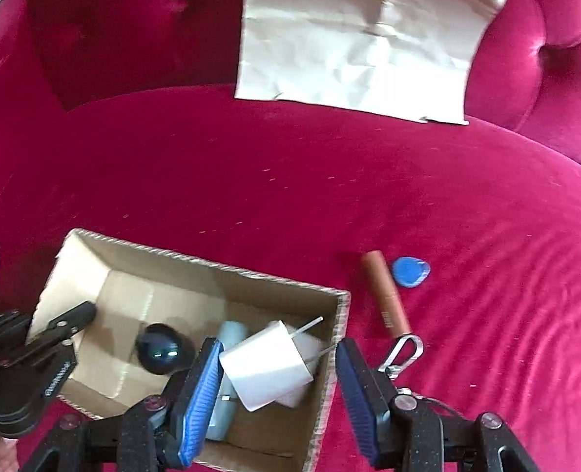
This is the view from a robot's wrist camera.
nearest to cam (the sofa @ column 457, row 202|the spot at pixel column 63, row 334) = spot at pixel column 63, row 334
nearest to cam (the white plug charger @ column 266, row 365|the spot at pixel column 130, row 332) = white plug charger @ column 266, row 365
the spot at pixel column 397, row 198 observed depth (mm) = 282
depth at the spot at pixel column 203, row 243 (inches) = 10.2
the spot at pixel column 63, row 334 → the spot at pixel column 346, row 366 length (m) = 0.197
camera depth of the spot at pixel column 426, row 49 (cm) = 31.3
